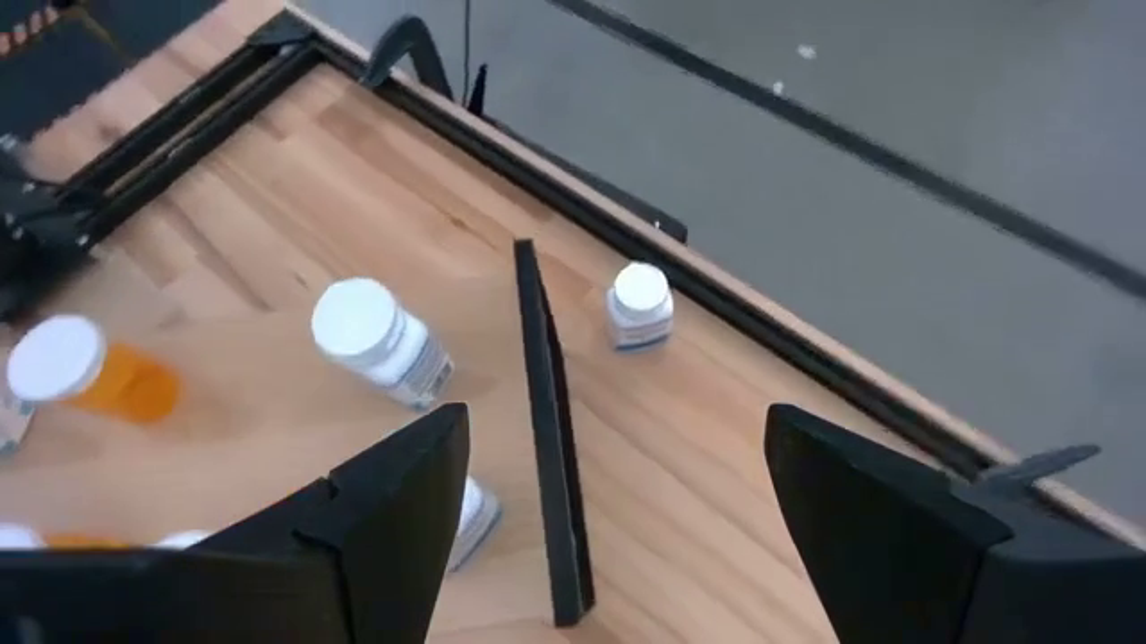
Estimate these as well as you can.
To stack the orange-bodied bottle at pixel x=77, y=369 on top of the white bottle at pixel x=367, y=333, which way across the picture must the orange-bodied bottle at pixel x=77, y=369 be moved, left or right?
right
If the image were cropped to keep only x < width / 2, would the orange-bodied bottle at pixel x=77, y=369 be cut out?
no
